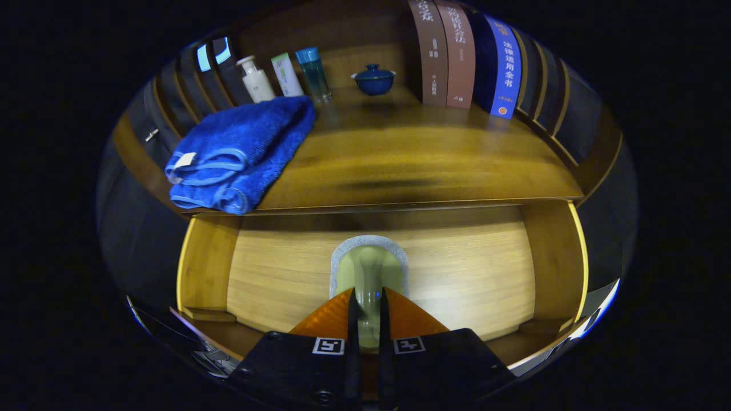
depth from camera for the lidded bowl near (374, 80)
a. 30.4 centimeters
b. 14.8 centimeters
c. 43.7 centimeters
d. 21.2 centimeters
d.
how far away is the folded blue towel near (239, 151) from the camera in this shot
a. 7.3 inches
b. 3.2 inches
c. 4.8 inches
c.
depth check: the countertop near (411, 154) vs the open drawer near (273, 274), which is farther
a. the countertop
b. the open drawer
b.
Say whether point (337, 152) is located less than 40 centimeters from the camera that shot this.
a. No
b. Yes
b.
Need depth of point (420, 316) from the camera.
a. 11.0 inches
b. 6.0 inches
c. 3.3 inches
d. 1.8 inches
c.
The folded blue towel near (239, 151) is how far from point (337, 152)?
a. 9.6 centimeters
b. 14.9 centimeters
a.
